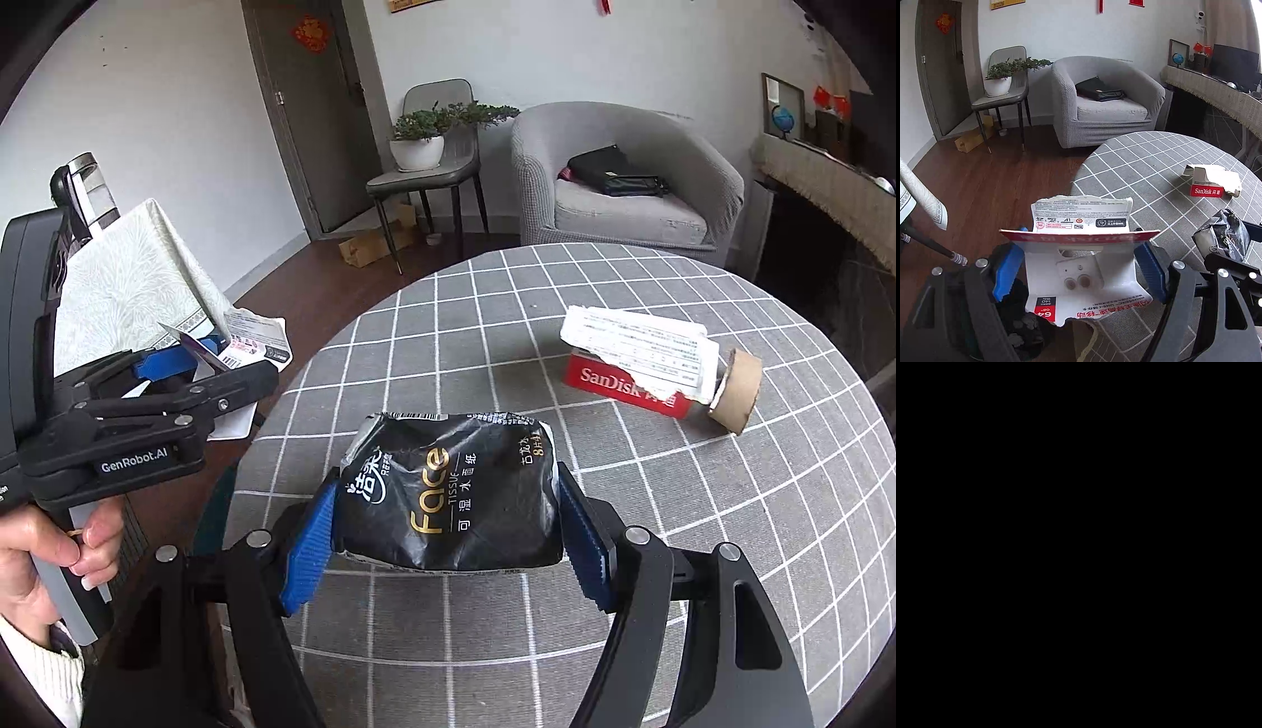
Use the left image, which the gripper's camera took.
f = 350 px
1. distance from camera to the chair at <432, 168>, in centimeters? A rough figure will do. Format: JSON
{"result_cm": 121}
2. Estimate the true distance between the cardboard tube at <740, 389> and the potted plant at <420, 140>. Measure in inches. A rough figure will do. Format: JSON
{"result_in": 53}
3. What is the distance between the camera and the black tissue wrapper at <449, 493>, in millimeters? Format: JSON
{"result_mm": 101}
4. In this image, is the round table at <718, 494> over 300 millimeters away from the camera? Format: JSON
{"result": false}
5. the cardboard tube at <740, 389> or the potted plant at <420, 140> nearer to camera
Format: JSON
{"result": "cardboard tube"}
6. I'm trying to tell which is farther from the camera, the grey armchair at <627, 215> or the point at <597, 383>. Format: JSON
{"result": "grey armchair at <627, 215>"}
